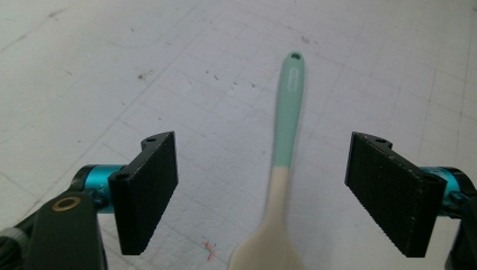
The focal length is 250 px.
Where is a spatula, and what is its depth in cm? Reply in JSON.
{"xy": [266, 252], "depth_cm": 13.6}
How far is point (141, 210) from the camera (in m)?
0.072
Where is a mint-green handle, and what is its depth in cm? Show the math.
Position in the image: (290, 87)
Endpoints: (277, 107), (299, 110)
Size in pixels = √((299 - 277)² + (110 - 107)²) = 22 px
True size ≈ 1.7 cm
Distance = focal length · true size / size in pixels = 250 · 1.7 / 22 = 19.3 cm
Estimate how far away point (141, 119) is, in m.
0.174
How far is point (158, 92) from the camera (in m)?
0.187
